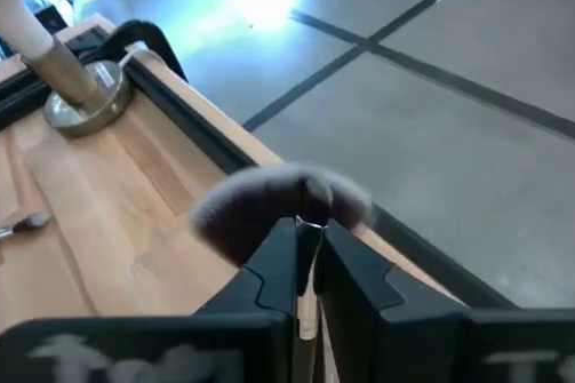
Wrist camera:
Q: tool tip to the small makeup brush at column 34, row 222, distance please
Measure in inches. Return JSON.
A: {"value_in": 11.8}
